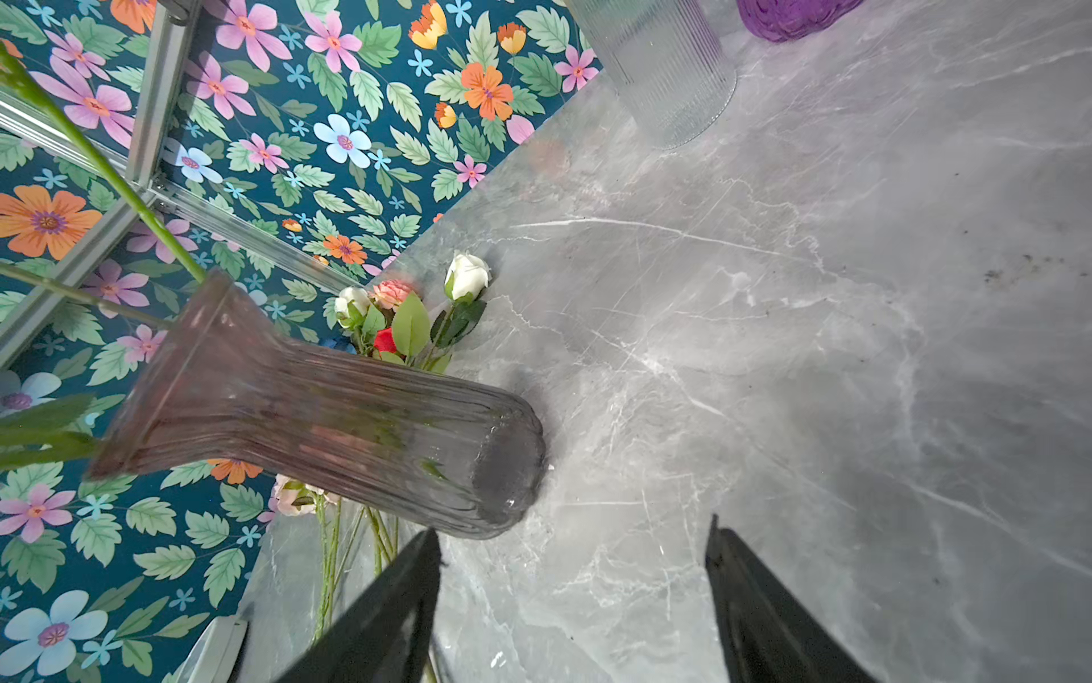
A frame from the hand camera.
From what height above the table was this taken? roughly 20.6 centimetres
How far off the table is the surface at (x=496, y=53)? roughly 9.4 centimetres
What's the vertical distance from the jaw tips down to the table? roughly 12.6 centimetres
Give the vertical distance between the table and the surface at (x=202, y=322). roughly 20.8 centimetres
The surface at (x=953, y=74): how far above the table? roughly 0.0 centimetres
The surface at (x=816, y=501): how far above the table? roughly 0.0 centimetres
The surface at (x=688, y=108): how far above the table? roughly 2.1 centimetres
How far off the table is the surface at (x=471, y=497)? roughly 5.1 centimetres
